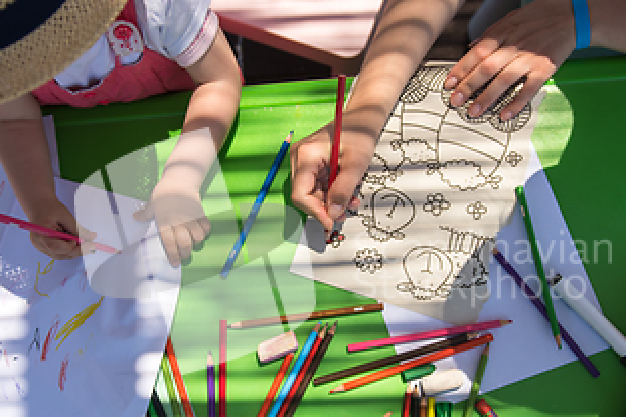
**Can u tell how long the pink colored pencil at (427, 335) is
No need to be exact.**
About 166 mm.

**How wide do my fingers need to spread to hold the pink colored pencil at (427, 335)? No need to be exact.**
About 6 mm.

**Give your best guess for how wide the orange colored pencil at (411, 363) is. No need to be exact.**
About 6 mm.

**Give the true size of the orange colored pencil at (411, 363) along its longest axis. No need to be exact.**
About 170 mm.

